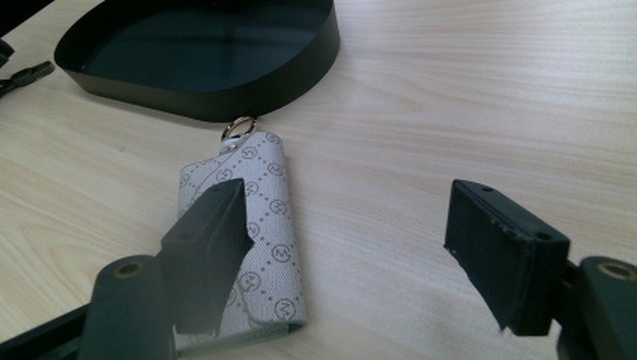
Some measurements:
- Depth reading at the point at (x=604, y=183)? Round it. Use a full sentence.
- The z-distance from the camera to the point at (x=604, y=183) is 0.15 m.
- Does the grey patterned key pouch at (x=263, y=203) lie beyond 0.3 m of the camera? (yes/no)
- No
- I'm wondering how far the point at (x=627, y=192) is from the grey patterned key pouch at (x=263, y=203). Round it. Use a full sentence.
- A string stretched from the grey patterned key pouch at (x=263, y=203) to the point at (x=627, y=192) would measure 0.16 m.
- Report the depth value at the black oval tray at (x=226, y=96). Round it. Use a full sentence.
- The black oval tray at (x=226, y=96) sits 0.22 m from the camera.
